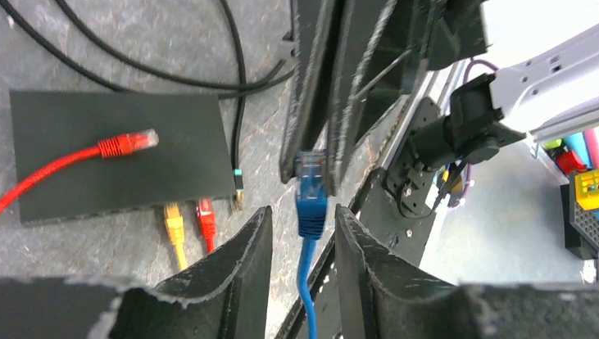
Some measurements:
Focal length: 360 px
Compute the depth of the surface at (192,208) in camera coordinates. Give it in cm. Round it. 33 cm
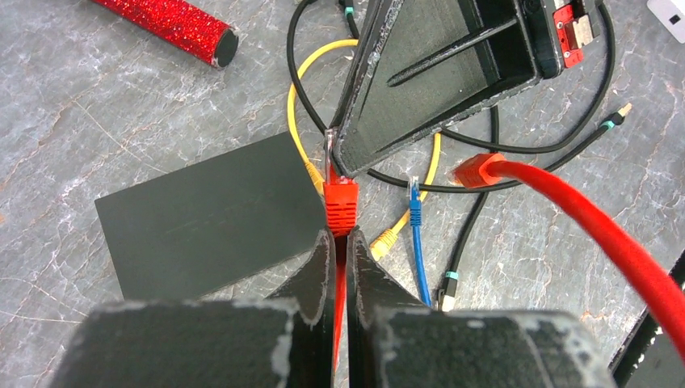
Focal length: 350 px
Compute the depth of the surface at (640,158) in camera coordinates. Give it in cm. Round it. 37 cm
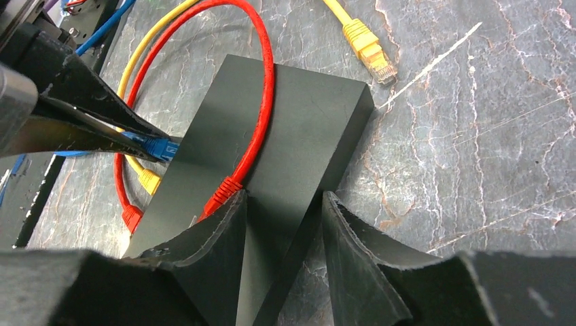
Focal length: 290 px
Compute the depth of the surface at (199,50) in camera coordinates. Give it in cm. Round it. 25 cm
